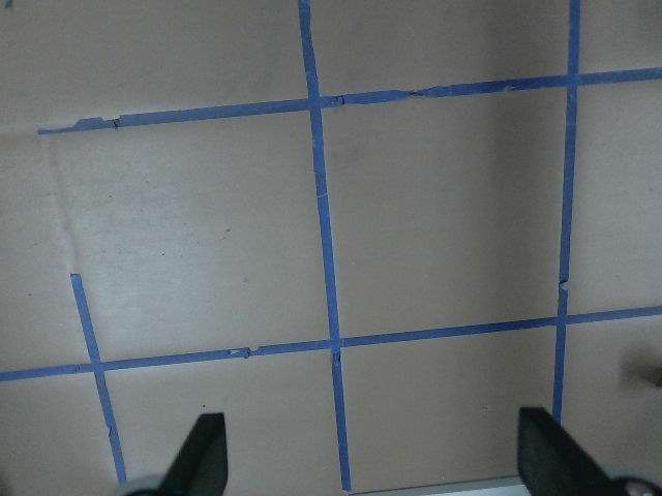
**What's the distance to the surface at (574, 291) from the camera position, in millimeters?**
The depth is 503 mm.

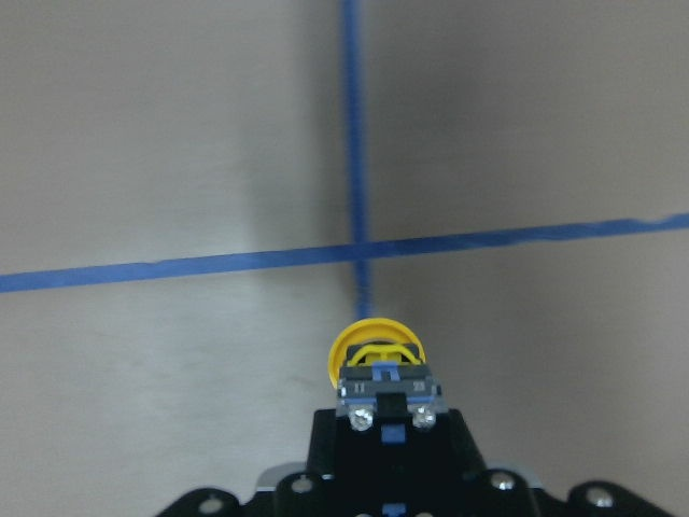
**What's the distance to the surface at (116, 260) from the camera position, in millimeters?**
The depth is 293 mm.

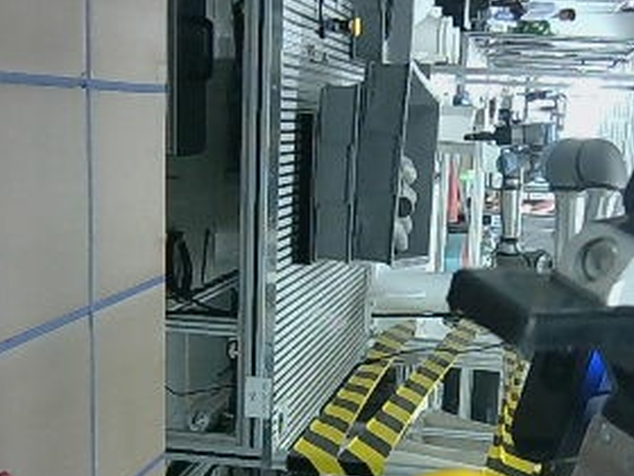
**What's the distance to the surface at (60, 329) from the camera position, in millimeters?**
The depth is 1077 mm.

